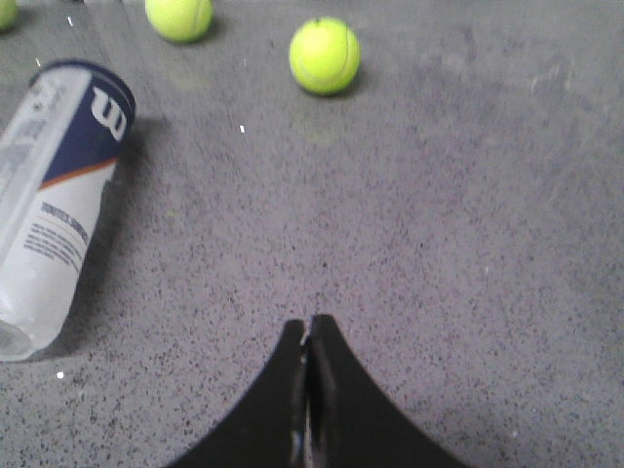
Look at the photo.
- Locate the tennis can and estimate the distance from the camera (centimeters).
- (54, 205), 30 cm
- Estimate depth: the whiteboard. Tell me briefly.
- The camera can't see the whiteboard from here.
- Depth of the point at (263, 317) from the viewer? Answer in a sentence.
- The point at (263, 317) has a depth from the camera of 31 cm.
- For this image, determine the depth of the point at (385, 325). Answer in a sentence.
- The distance from the camera to the point at (385, 325) is 30 cm.
